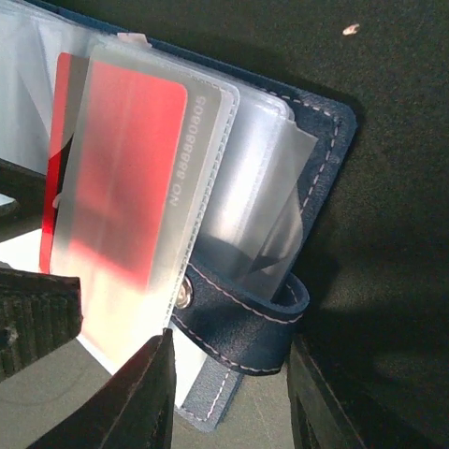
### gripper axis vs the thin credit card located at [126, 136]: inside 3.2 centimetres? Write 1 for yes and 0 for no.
0

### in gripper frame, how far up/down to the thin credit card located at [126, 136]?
up: 5.1 centimetres

